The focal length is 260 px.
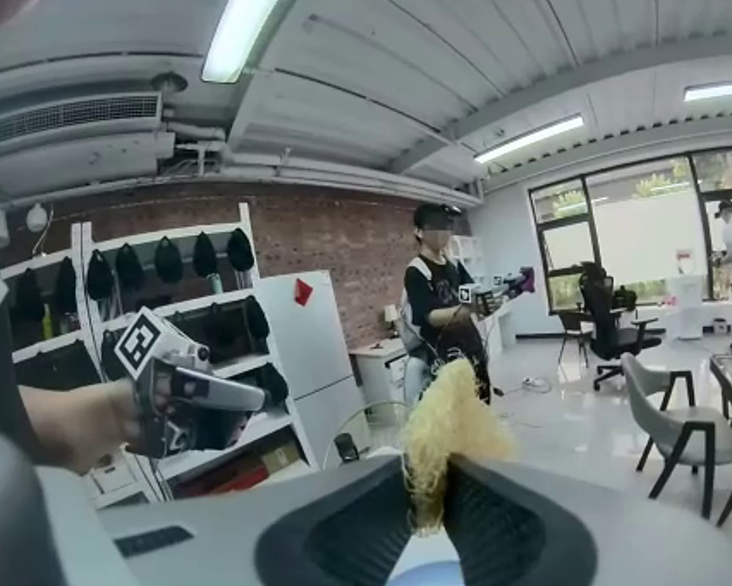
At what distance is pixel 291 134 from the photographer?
236.8cm

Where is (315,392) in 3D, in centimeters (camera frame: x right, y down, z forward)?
(-38.8, 71.1, 182.5)

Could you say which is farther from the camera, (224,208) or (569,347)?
(569,347)

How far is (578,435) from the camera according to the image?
1.224m

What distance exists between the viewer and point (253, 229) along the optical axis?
2346 mm

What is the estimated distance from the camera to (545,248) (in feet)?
11.591

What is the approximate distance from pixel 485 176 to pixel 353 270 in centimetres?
283.7

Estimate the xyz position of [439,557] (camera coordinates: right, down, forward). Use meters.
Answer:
(0.095, 0.438, 0.288)

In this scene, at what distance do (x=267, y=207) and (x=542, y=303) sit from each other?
3.969 meters

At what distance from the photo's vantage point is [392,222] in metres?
3.332

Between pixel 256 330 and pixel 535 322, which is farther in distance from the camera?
pixel 535 322

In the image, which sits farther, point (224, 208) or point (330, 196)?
point (330, 196)

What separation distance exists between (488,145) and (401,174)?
1192 mm

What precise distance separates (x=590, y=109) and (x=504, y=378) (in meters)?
3.271

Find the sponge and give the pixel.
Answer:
[440,430]

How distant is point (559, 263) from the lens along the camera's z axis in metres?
3.412

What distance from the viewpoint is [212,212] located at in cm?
214.4

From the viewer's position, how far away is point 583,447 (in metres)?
1.099
